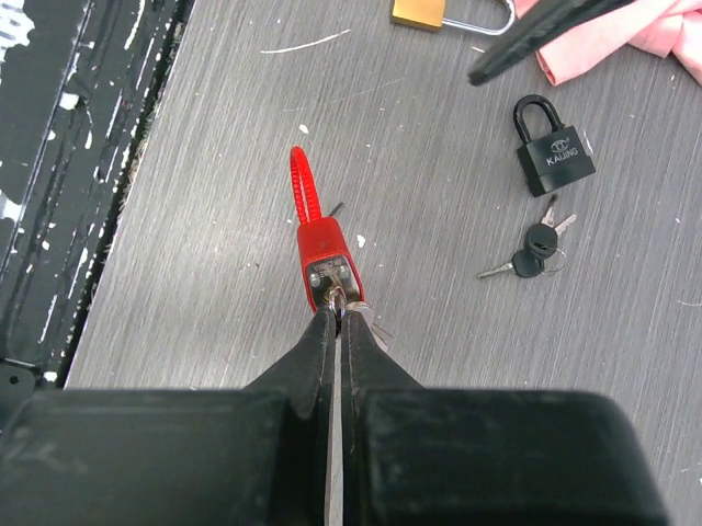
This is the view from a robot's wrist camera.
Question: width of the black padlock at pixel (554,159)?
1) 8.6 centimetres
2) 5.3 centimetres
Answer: 2) 5.3 centimetres

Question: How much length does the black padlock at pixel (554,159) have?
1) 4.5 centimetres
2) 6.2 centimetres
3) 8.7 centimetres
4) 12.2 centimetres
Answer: 3) 8.7 centimetres

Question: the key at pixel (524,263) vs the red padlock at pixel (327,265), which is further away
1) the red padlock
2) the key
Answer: 2) the key

